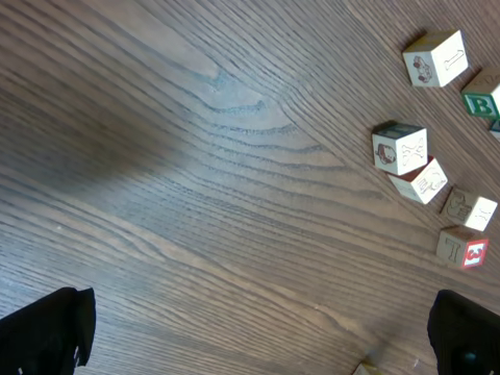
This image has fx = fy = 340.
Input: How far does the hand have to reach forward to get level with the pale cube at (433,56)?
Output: 19.6 centimetres
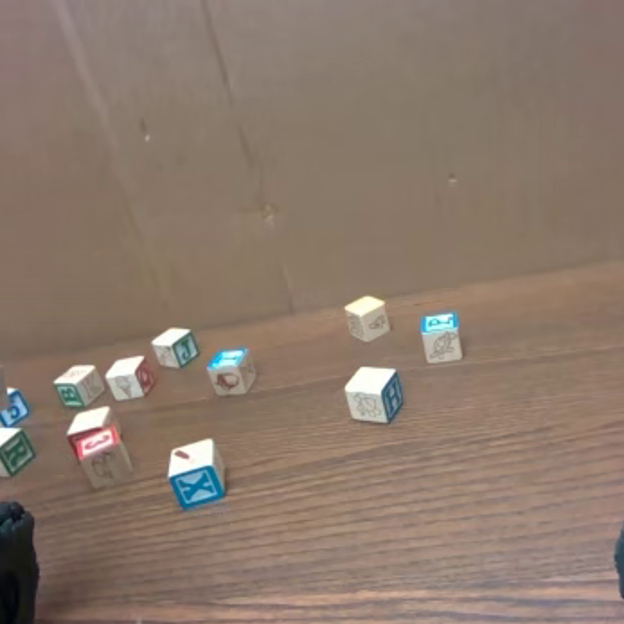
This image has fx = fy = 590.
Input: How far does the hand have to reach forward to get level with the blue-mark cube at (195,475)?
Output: 24.0 centimetres
